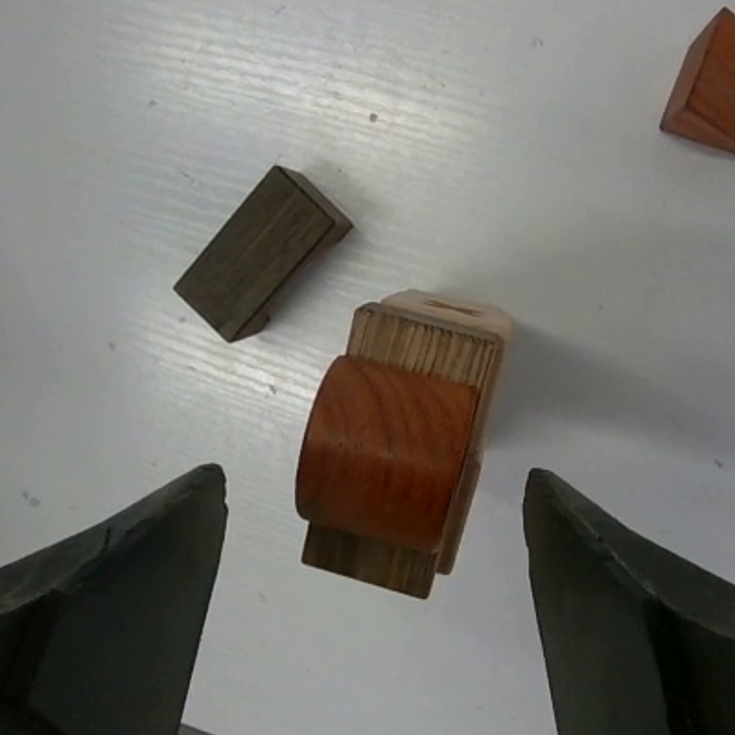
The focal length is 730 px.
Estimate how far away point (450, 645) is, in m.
0.307
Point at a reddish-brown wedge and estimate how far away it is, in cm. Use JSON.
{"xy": [734, 87], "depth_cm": 22.4}
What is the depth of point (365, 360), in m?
0.148
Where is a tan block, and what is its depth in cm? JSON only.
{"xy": [430, 336], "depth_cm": 14.7}
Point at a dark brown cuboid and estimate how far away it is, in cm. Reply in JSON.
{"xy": [264, 255], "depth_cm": 25.7}
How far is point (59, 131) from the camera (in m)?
0.289
